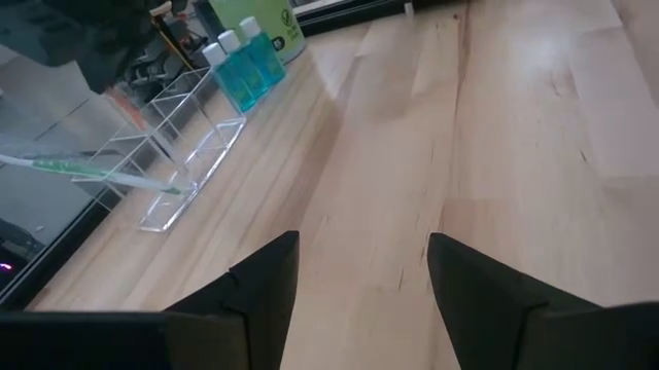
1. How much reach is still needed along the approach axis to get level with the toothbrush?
7 inches.
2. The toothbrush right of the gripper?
No.
